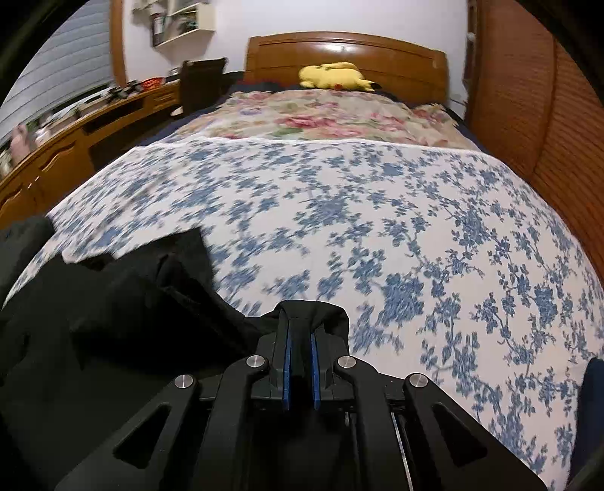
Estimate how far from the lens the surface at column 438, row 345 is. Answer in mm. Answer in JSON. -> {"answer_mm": 194}
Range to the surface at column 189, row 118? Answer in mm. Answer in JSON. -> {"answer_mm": 922}
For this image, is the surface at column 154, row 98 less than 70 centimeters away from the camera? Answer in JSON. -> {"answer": false}
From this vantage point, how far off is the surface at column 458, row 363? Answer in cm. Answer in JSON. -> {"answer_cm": 17.6}
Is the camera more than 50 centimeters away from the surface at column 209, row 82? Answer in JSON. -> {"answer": true}
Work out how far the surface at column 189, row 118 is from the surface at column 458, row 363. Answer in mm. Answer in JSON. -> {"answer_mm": 1320}
